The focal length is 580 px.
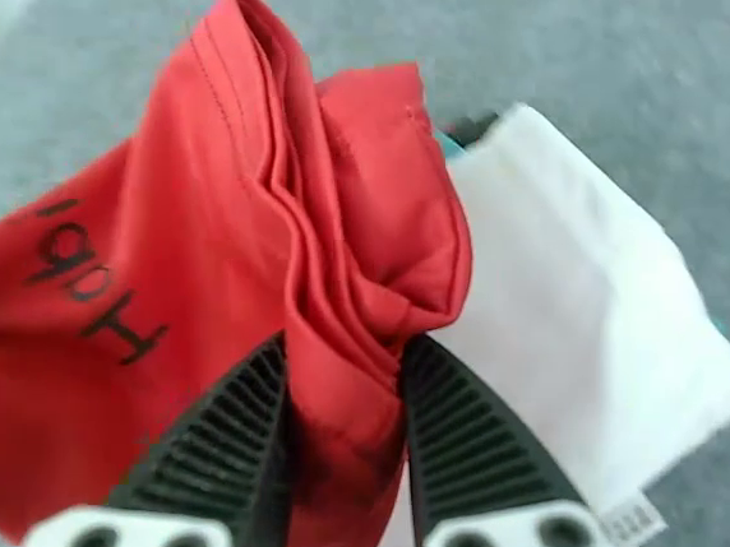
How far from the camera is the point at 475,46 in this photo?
12.70 inches

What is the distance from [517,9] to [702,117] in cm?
11.9

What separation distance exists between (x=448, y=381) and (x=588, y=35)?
260 mm

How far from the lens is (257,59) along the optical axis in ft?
0.38

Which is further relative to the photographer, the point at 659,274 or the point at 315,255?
the point at 659,274

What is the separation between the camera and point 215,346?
0.494 feet

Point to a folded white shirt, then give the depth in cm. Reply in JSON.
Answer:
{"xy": [578, 320], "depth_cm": 22.9}

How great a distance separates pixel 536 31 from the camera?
1.026ft

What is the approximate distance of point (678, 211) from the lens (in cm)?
24.8

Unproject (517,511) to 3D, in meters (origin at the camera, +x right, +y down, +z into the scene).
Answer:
(0.021, 0.032, 0.078)

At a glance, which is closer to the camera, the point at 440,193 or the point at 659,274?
the point at 440,193

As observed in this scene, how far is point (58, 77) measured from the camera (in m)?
0.44

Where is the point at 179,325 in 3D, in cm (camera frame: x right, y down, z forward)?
(-4.9, 1.4, 15.2)

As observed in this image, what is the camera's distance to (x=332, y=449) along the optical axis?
0.373 ft

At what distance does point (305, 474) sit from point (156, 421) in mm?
56

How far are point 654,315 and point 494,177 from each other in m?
0.09

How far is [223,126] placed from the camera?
0.410 ft

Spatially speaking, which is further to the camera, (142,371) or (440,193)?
(142,371)
